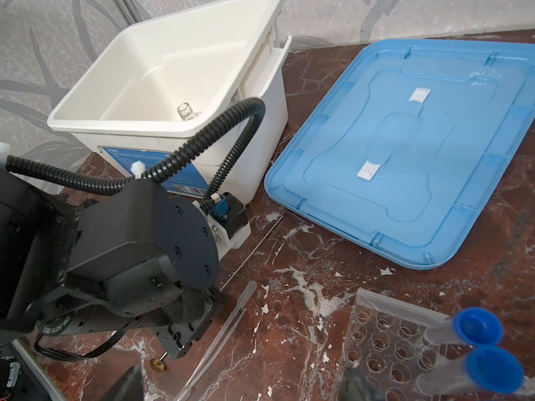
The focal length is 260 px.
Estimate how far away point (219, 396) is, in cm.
29.6
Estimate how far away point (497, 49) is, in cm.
36.0
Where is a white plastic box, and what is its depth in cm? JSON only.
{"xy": [204, 57], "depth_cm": 44.5}
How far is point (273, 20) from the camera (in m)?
0.306
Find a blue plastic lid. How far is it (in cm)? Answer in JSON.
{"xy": [391, 165], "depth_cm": 34.4}
